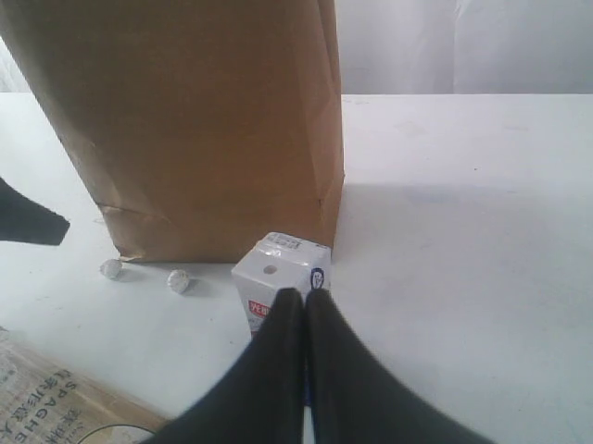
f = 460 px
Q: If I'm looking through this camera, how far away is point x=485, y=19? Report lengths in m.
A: 0.69 metres
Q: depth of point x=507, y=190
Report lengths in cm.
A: 47 centimetres
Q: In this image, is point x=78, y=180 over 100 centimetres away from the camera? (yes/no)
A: no
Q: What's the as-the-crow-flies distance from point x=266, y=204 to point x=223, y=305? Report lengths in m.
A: 0.09 metres
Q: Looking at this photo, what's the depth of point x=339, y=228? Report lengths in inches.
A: 18 inches
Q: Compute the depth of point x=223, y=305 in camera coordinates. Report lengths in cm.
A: 39 centimetres
